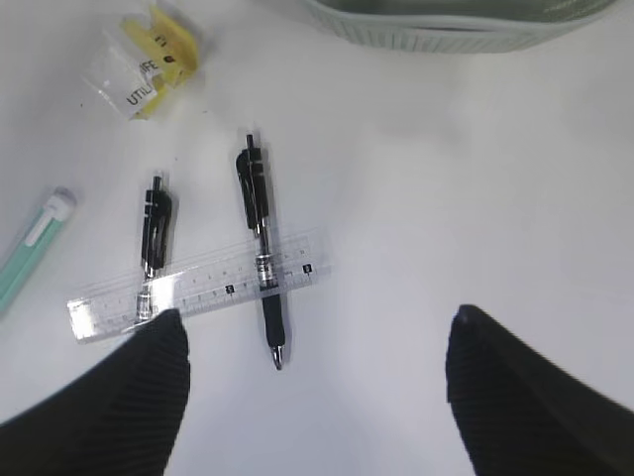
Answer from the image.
Query: Camera distance of point (538,162)?
Result: The depth is 0.282 m.
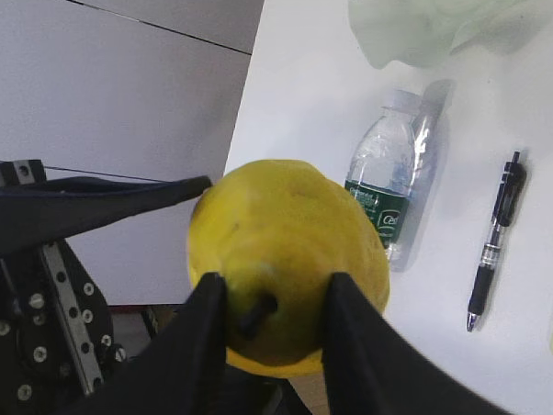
Query: Camera distance of point (232,45)?
Result: The depth is 1.228 m.
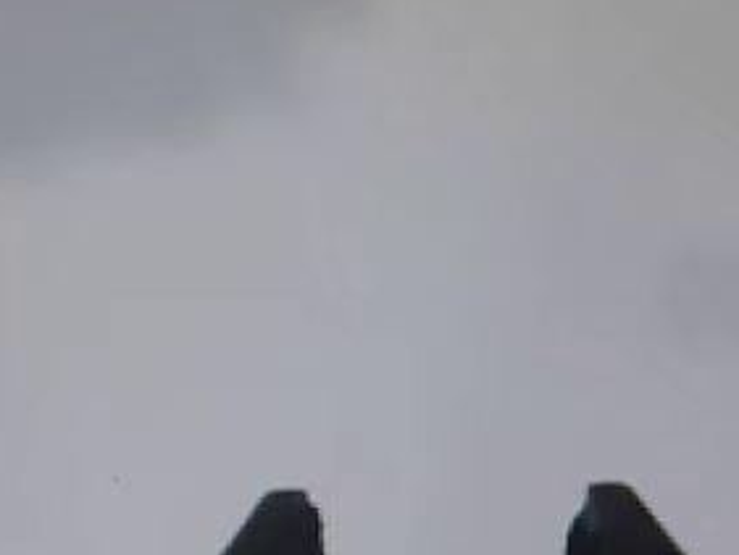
Query: Camera distance of point (301,409)?
Result: The depth is 0.311 m.
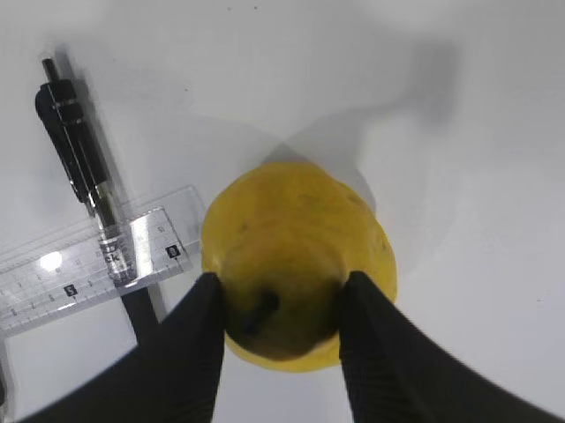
Query: Camera distance of point (552,293)?
Result: The depth is 0.187 m.
